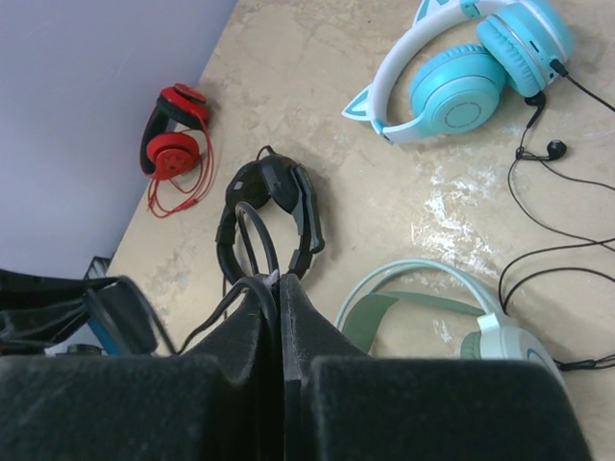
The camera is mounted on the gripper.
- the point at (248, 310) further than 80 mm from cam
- Yes.
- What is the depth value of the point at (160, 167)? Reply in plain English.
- Depth: 690 mm.
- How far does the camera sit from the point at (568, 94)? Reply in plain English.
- The camera is 404 mm from the point at (568, 94).
